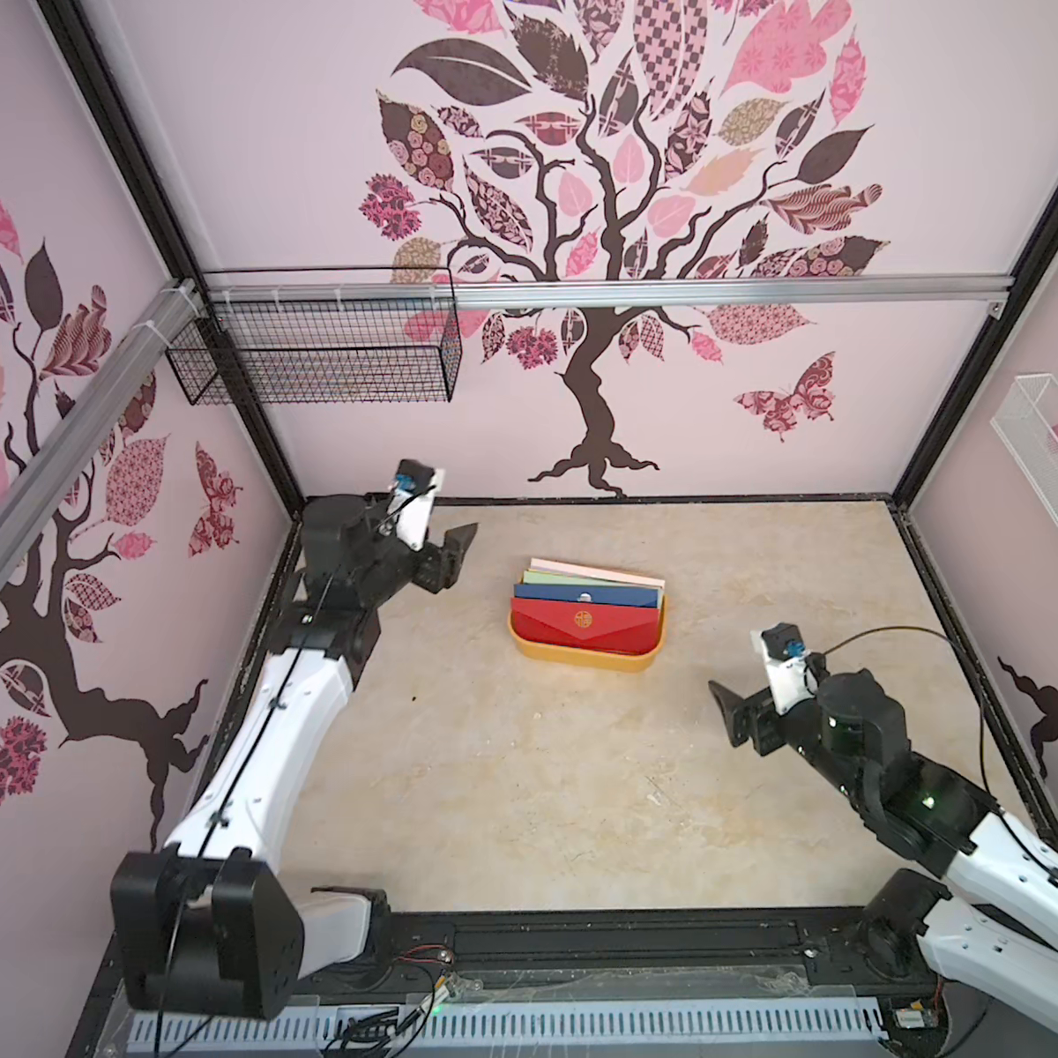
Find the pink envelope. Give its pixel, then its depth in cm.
(567, 569), 104.8 cm
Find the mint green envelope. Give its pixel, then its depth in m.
(532, 577), 1.026 m
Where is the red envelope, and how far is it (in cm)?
(568, 624), 94.8 cm
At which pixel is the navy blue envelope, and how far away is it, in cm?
(615, 596), 98.5 cm
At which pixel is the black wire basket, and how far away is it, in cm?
(219, 357), 101.0 cm
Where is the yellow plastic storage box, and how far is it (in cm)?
(542, 650), 95.9 cm
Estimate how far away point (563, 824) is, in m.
0.856
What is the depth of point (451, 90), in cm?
78.8
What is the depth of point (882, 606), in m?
1.074
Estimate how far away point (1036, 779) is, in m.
0.936
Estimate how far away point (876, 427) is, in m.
1.163
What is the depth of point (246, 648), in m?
1.087
